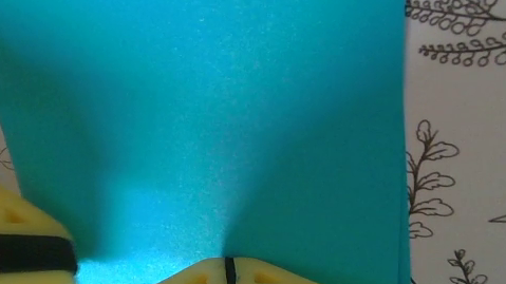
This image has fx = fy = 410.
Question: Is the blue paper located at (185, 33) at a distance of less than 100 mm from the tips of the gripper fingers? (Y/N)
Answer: Y

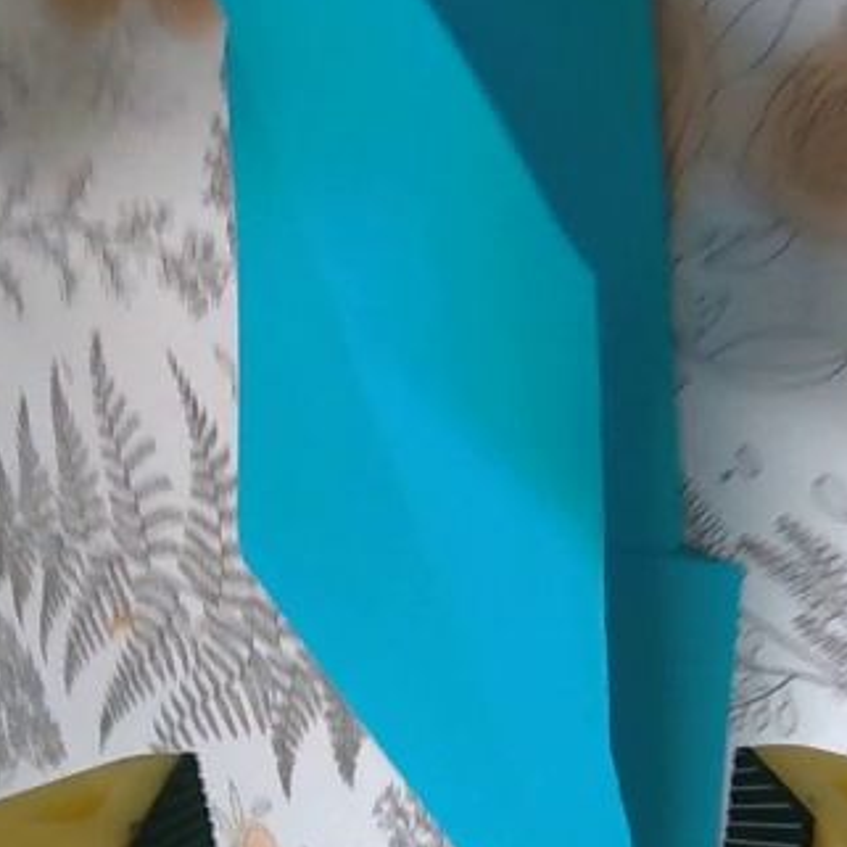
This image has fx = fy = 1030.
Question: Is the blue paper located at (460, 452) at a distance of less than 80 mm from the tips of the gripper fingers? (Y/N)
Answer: Y

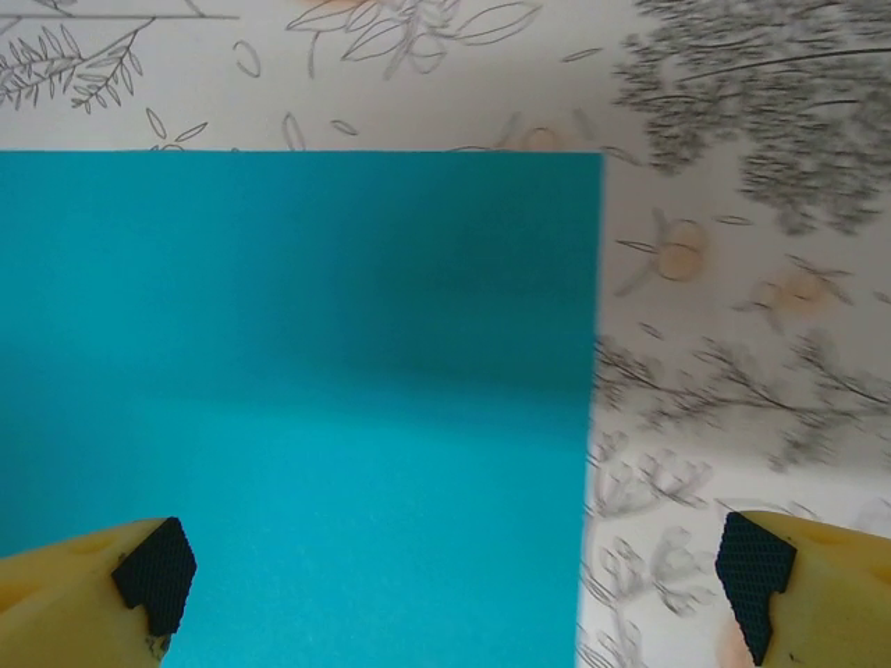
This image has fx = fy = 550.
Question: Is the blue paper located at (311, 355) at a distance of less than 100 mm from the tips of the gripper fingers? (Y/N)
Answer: Y

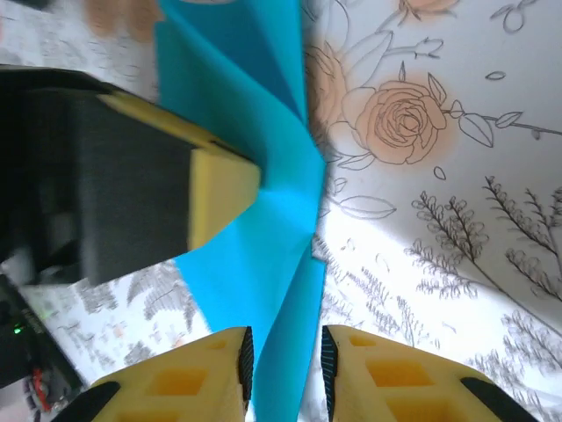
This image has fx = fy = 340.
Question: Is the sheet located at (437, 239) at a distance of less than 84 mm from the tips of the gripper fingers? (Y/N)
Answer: Y

